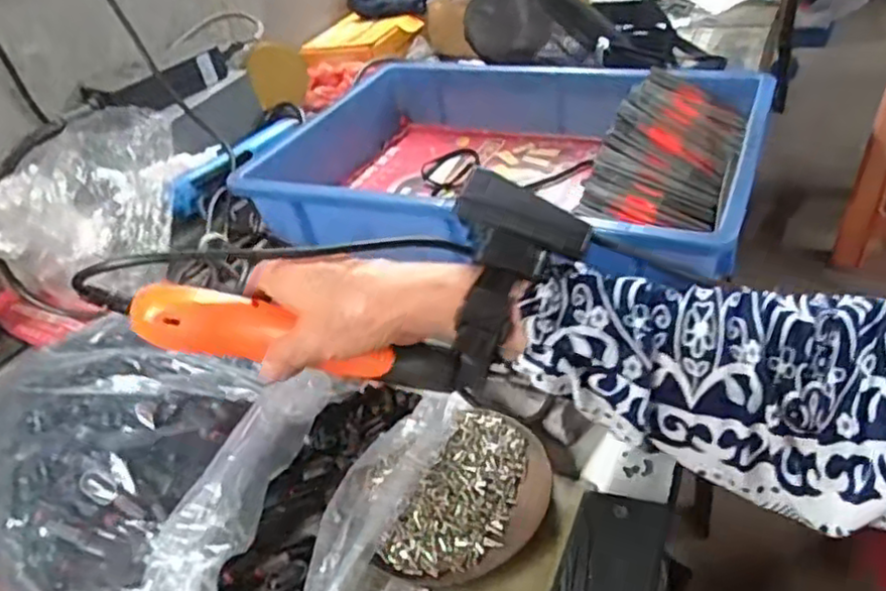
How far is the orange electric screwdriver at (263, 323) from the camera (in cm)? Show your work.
Edge pixels: (128, 309), (454, 363)
Real size across the view ≈ 19.2 cm
Apparent size = √((454 - 128)² + (363 - 309)²) = 330 px
Focal length ≈ 680 px
Depth = focal length × real size / apparent size = 680 × 19.2 / 330 = 39.6 cm
